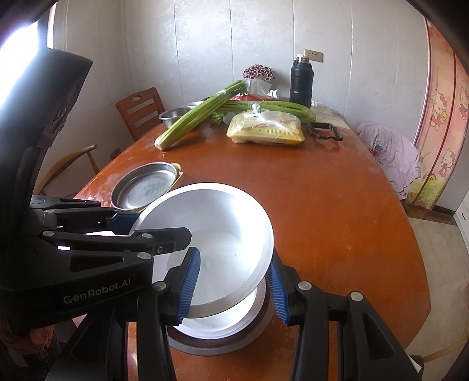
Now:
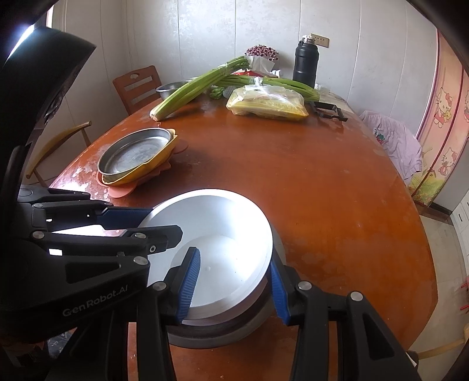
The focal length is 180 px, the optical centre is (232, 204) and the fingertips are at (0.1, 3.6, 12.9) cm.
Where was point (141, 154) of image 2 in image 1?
[150, 188]
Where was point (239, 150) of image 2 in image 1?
[239, 181]
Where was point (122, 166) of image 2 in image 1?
[133, 200]
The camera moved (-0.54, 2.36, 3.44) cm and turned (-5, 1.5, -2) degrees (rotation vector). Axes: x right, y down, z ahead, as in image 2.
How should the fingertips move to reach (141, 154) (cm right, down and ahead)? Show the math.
In image 1: (150, 188)
Lens distortion: too large to triangulate
Depth by eye ≈ 27.7 cm
Right of the camera ≈ -15.9 cm
Down from the camera ≈ -8.8 cm
From the fingertips = (right, down, depth) - fingertips = (-15.9, -8.8, 27.7) - (0.1, 3.6, 12.9) = (-16.0, -12.4, 14.8) cm
Would the fingertips close on that exact spot? no
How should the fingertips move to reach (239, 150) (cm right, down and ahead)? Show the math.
In image 1: (239, 181)
Lens distortion: too large to triangulate
Depth by eye ≈ 32.1 cm
Right of the camera ≈ 1.3 cm
Down from the camera ≈ -10.1 cm
From the fingertips = (right, down, depth) - fingertips = (1.3, -10.1, 32.1) - (0.1, 3.6, 12.9) = (1.2, -13.7, 19.2) cm
Would the fingertips close on that exact spot? no
